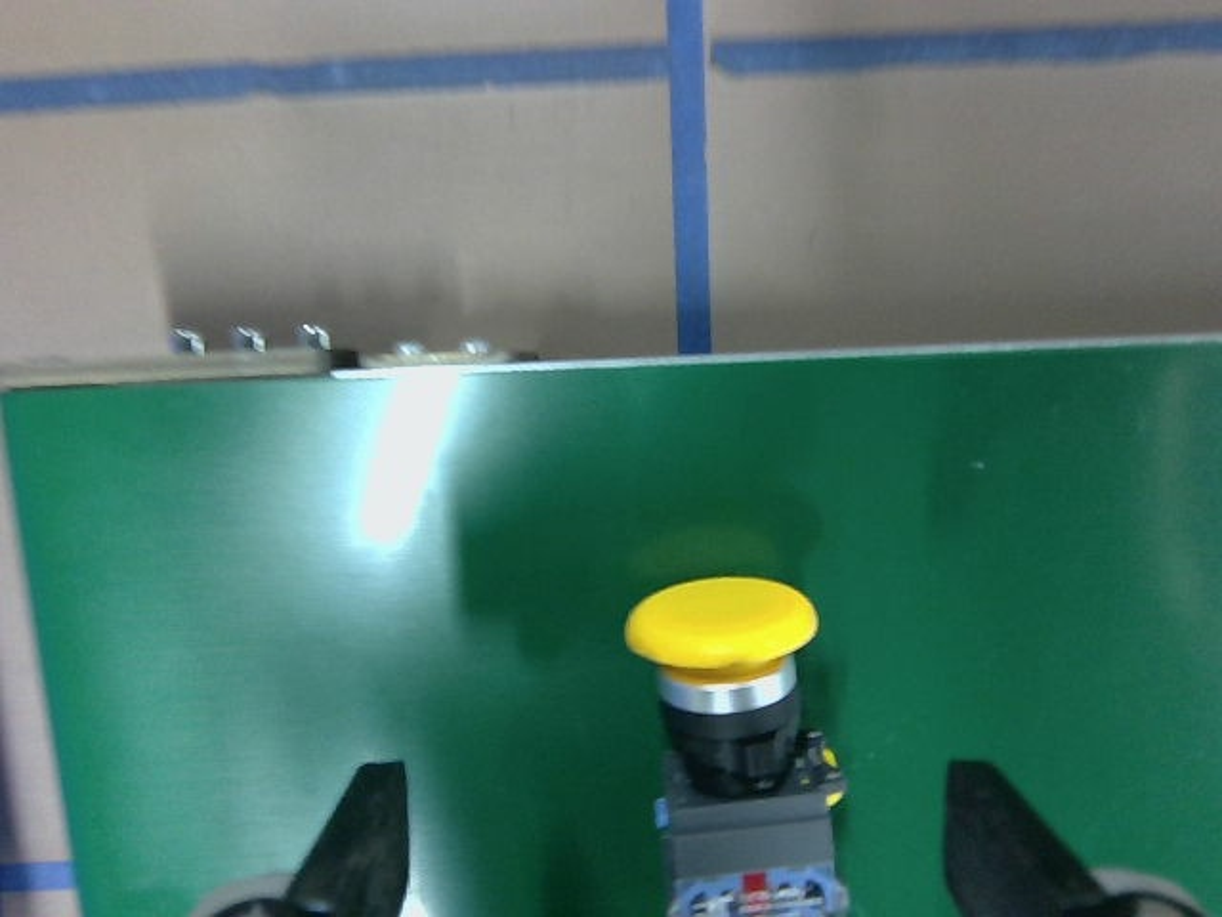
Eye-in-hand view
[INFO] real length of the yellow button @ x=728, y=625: 4.0 centimeters.
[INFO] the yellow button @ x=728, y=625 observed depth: 18.0 centimeters.
